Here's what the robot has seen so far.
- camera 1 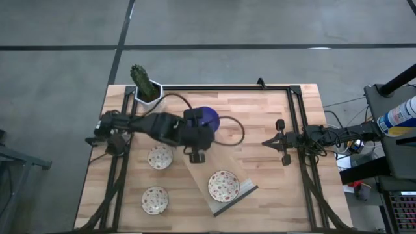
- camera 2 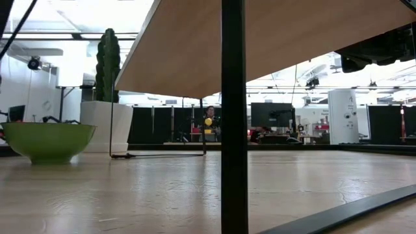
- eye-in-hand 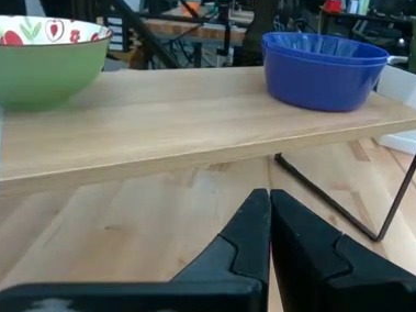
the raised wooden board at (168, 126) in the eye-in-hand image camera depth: 0.260 metres
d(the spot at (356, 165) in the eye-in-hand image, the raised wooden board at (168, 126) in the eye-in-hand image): 0.377 metres
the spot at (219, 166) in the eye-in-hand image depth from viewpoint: 0.509 metres
